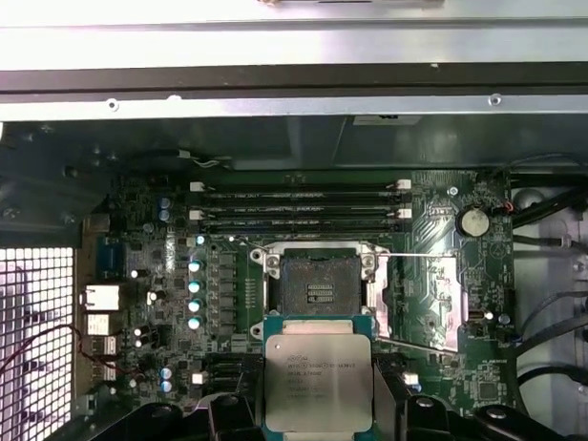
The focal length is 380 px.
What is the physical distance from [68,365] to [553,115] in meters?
0.29

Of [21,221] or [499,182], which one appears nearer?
[21,221]

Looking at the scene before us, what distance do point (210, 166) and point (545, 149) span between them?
21.7 centimetres

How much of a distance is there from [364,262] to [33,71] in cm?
21.6

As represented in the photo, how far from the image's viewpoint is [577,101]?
0.13m

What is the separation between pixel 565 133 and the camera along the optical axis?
191 millimetres

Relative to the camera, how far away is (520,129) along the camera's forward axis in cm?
18.6

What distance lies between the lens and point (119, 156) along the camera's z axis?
236 millimetres

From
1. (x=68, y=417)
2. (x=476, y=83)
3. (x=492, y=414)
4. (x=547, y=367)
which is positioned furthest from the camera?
(x=547, y=367)

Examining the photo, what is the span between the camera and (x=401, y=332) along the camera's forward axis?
27.6cm

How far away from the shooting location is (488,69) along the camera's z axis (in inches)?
5.26

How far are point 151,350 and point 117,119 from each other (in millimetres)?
197

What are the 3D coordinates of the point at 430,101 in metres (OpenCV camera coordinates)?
(0.048, -0.042, 0.134)

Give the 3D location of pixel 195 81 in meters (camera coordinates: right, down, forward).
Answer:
(-0.036, -0.050, 0.137)

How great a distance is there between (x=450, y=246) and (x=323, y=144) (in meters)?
0.13

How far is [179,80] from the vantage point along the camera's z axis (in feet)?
0.45

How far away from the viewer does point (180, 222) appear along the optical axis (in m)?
0.28

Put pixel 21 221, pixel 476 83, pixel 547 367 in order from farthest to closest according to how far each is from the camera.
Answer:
pixel 547 367 > pixel 21 221 > pixel 476 83

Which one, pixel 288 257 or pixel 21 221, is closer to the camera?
pixel 21 221

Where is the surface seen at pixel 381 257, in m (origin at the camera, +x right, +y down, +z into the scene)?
(0.064, 0.027, 0.276)

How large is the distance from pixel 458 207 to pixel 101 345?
27.7 cm

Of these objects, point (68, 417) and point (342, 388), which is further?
point (68, 417)

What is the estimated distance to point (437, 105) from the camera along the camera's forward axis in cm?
13.4
